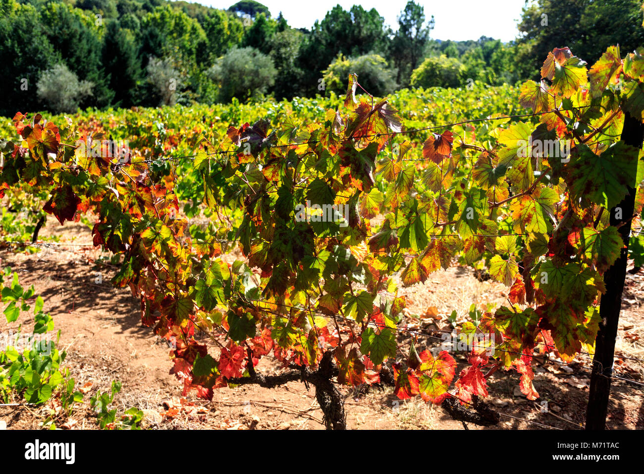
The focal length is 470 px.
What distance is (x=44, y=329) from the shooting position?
8.83 ft

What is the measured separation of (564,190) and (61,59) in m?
41.3

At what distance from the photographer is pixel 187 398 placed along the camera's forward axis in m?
3.12

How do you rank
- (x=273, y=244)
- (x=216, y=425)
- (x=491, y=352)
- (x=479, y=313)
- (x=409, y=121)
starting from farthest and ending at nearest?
(x=409, y=121) → (x=479, y=313) → (x=216, y=425) → (x=491, y=352) → (x=273, y=244)

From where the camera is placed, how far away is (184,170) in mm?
7262

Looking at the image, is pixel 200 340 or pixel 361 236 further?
pixel 200 340

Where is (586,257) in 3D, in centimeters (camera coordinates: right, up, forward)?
(89, -7, 158)

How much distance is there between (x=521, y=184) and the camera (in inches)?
64.1

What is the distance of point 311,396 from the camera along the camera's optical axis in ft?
9.98

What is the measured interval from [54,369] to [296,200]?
1912 millimetres

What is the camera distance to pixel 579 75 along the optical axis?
1.55 meters

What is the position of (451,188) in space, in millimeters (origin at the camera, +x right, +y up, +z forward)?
(554, 209, 2006)

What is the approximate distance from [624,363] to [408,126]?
5265 mm

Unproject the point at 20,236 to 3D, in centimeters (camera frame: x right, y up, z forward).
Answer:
(-394, 1, 613)

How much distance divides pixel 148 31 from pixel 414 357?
49.9 meters

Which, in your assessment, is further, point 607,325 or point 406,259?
point 406,259

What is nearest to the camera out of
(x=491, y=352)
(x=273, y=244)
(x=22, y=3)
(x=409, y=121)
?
(x=273, y=244)

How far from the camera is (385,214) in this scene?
212cm

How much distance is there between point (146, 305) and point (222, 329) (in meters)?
0.39

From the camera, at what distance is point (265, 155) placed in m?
1.84

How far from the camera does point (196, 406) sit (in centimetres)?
300

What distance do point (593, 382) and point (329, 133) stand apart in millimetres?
1446

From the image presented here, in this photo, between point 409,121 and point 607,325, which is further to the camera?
point 409,121
